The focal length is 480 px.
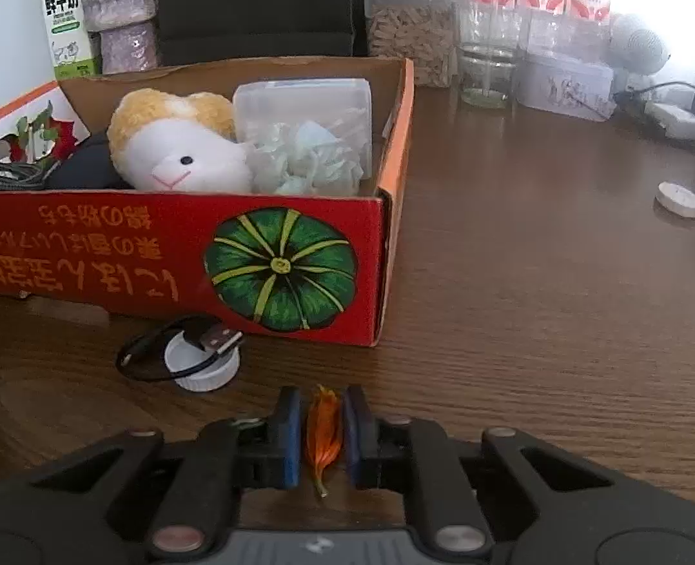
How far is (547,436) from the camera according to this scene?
16.6 cm

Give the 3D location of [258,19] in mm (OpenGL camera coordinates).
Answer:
(-102, 314, -504)

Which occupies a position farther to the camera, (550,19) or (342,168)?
(550,19)

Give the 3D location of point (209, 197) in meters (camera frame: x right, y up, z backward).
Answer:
(-0.048, 0.030, -0.162)

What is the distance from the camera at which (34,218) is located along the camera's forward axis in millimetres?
180

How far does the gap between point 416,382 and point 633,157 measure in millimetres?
355

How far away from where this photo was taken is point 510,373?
0.19 meters

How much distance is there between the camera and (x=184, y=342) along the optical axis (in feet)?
0.62

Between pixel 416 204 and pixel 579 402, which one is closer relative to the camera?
pixel 579 402

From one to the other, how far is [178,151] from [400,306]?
0.14 m

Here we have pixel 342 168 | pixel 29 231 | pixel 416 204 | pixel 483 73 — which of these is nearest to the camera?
pixel 29 231

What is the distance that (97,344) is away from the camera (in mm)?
203

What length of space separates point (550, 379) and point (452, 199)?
0.15 meters

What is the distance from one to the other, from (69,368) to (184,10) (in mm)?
510

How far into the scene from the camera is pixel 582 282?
238 mm

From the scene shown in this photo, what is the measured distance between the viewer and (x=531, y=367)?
0.19 metres

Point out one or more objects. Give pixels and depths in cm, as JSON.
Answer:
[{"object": "orange petal", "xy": [322, 432], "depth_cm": 13.0}]

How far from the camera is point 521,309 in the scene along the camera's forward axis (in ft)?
0.73
